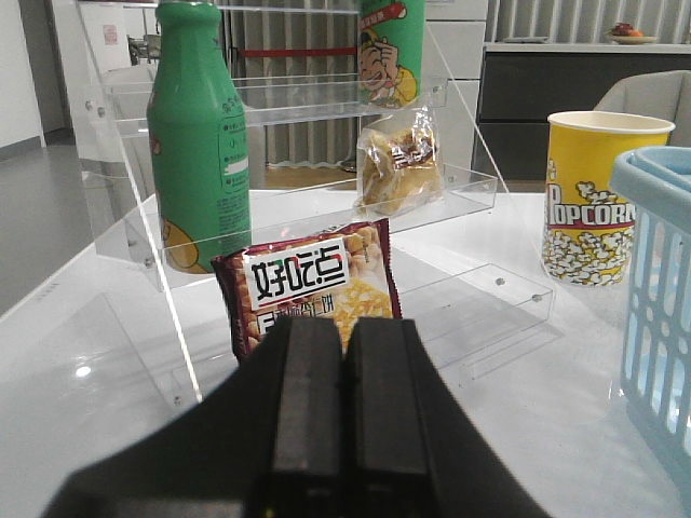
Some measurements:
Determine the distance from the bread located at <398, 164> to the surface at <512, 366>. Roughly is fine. ~200 millimeters.
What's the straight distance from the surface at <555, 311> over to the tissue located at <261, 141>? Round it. Not found.
